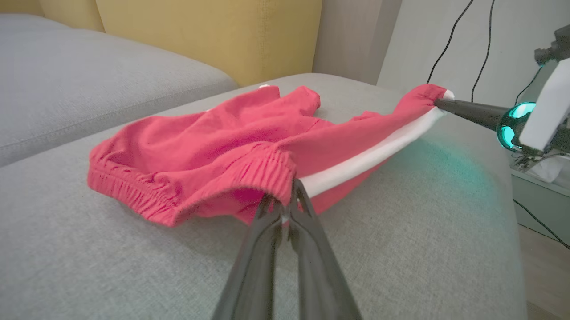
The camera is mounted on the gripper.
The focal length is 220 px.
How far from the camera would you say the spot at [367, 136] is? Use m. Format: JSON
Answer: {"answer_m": 0.163}
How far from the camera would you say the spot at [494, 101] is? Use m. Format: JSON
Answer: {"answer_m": 0.760}
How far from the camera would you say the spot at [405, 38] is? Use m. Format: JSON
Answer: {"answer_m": 0.827}
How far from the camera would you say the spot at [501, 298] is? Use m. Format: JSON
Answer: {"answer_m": 0.157}
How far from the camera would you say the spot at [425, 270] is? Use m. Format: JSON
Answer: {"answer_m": 0.161}
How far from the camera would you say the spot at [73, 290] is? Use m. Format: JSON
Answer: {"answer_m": 0.120}
